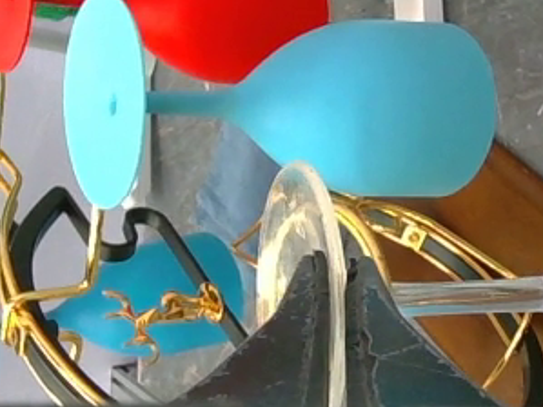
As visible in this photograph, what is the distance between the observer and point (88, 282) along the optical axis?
303 millimetres

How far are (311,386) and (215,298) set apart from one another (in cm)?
25.0

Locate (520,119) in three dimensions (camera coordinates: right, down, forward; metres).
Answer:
(0.155, -0.052, 0.426)

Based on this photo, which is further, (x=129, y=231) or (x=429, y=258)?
(x=429, y=258)

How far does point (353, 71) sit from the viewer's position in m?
0.280

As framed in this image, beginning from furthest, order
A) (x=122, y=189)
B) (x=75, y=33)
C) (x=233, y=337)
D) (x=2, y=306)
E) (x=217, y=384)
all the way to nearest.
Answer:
(x=233, y=337), (x=2, y=306), (x=75, y=33), (x=122, y=189), (x=217, y=384)

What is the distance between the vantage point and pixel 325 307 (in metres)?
0.112

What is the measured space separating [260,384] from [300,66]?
0.215 metres

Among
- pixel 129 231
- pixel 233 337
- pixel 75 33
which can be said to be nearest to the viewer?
pixel 75 33

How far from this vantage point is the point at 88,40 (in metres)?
0.263

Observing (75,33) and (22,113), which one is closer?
(75,33)

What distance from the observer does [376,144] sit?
0.283 meters

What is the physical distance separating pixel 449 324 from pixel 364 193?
0.193 meters

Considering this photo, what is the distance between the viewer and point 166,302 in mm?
328

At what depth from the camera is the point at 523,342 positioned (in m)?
0.370

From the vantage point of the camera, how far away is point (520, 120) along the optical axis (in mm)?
426

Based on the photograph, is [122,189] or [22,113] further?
[22,113]

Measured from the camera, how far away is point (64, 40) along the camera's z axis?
83.2cm

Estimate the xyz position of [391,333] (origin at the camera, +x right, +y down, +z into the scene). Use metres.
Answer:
(0.017, 0.018, 0.099)

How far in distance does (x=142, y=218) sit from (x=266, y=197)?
275 mm

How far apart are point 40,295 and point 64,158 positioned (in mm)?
660

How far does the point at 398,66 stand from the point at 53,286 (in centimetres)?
74.4

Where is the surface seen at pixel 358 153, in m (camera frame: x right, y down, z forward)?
(0.035, -0.020, 0.282)
